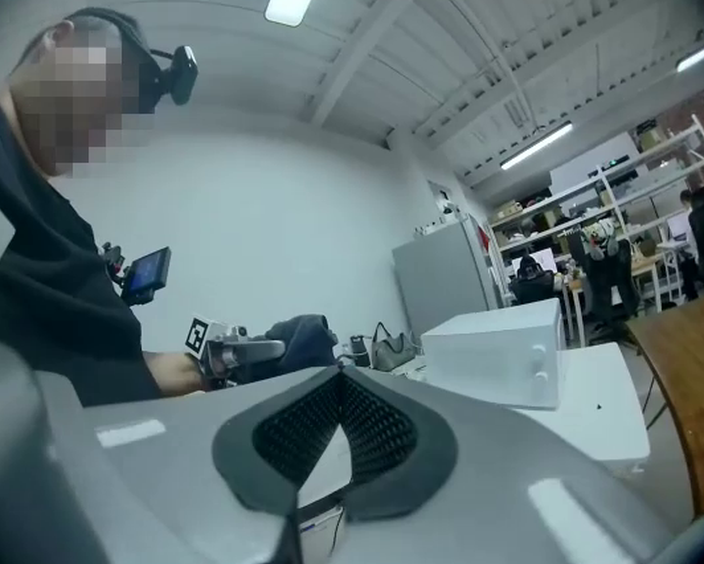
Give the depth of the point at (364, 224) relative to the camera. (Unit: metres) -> I'd say 1.431 m.
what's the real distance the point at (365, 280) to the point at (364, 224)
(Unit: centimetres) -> They're about 42.5 cm apart.
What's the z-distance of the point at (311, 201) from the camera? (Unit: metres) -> I'd estimate 1.232 m.
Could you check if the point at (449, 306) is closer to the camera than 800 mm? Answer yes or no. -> No
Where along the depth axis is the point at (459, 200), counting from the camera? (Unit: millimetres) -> The depth is 2016 mm.
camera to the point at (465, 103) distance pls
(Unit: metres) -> That's 1.503 m.
